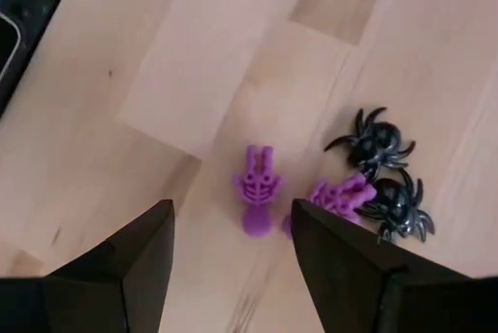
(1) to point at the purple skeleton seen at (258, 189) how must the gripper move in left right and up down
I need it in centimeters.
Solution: 1 centimeter right / 0 centimeters up
